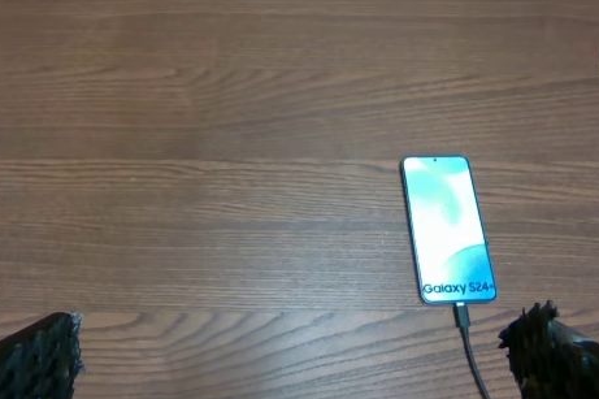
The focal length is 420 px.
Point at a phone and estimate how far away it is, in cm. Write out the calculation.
Pixel: (456, 280)
Endpoints: (436, 156), (460, 302)
Size in the image = sqrt((460 - 436)**2 + (302 - 156)**2) = 148 px
Physical size ~ 15.7 cm
Depth = focal length * physical size / size in the image = 420 * 15.7 / 148 = 44.6 cm
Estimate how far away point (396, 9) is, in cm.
56.2
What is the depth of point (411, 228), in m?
0.441
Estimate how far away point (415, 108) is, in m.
0.503
